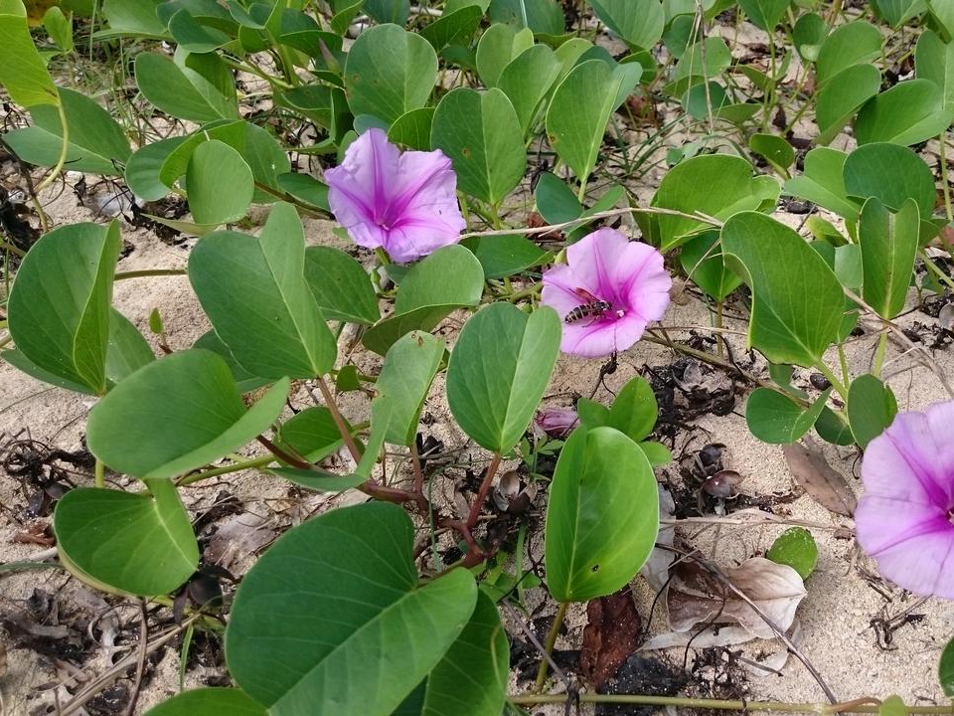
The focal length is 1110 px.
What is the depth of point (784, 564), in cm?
40.7
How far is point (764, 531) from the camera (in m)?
0.426
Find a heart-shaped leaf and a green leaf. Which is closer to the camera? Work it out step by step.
Heart-shaped leaf: at (262, 298), depth ≈ 37.0 cm
Green leaf: at (178, 416), depth ≈ 31.0 cm
Depths: 31.0 < 37.0
Closer to the camera: green leaf
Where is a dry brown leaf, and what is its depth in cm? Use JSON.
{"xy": [729, 607], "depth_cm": 40.0}
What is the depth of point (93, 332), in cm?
33.5
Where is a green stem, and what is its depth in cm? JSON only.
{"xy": [551, 646], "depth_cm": 37.7}
